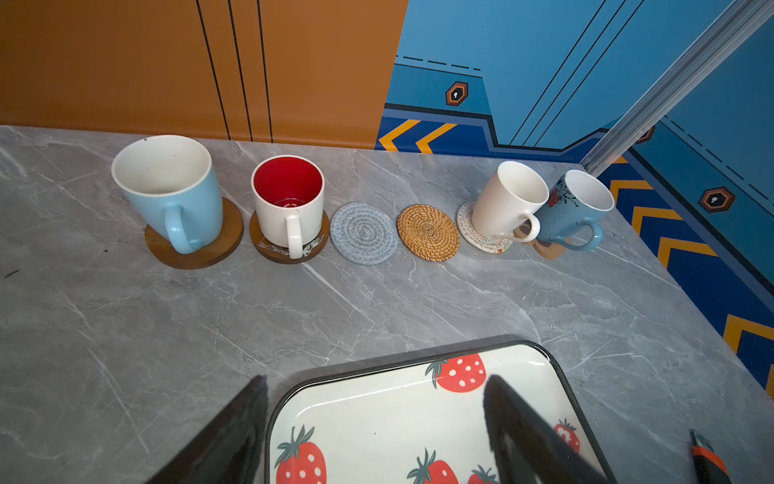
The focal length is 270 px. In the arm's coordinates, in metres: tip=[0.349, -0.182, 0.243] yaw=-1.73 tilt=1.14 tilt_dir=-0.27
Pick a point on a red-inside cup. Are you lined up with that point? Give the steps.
Red-inside cup: at (287, 197)
Where the gripper would land if it went straight down: (321, 439)
Error right in the picture ≈ -0.078 m
Error up in the picture ≈ 0.257 m
Picture right, in the arm's axes = (cos(yaw), sin(yaw)) = (cos(-1.73), sin(-1.73)) = (-0.159, -0.987)
Picture up, in the arm's axes = (-sin(yaw), cos(yaw)) = (0.987, -0.159)
Move = error right × picture right + error up × picture up = -0.078 × (-0.159, -0.987) + 0.257 × (0.987, -0.159) = (0.266, 0.036) m
Target = tip + move = (0.349, -0.182) + (0.266, 0.036) = (0.615, -0.146) m
Distance to move = √(0.266² + 0.036²) = 0.268 m
Lined up (within 0.02 m)? 0.268 ≥ 0.02, so no
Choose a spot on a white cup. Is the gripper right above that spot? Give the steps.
White cup: at (509, 201)
Where the gripper would land if it went straight down: (321, 439)
Error right in the picture ≈ 0.228 m
Error up in the picture ≈ 0.253 m
Picture right, in the arm's axes = (cos(yaw), sin(yaw)) = (cos(-1.73), sin(-1.73)) = (-0.159, -0.987)
Picture up, in the arm's axes = (-sin(yaw), cos(yaw)) = (0.987, -0.159)
Move = error right × picture right + error up × picture up = 0.228 × (-0.159, -0.987) + 0.253 × (0.987, -0.159) = (0.213, -0.265) m
Target = tip + move = (0.349, -0.182) + (0.213, -0.265) = (0.562, -0.447) m
Distance to move = √(0.213² + (-0.265)²) = 0.340 m
Lined up (within 0.02 m)? 0.340 ≥ 0.02, so no
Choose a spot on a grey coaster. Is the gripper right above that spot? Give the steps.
Grey coaster: at (364, 232)
Where the gripper would land if it went straight down: (321, 439)
Error right in the picture ≈ 0.038 m
Error up in the picture ≈ 0.242 m
Picture right, in the arm's axes = (cos(yaw), sin(yaw)) = (cos(-1.73), sin(-1.73)) = (-0.159, -0.987)
Picture up, in the arm's axes = (-sin(yaw), cos(yaw)) = (0.987, -0.159)
Move = error right × picture right + error up × picture up = 0.038 × (-0.159, -0.987) + 0.242 × (0.987, -0.159) = (0.233, -0.076) m
Target = tip + move = (0.349, -0.182) + (0.233, -0.076) = (0.582, -0.258) m
Distance to move = √(0.233² + (-0.076)²) = 0.245 m
Lined up (within 0.02 m)? 0.245 ≥ 0.02, so no
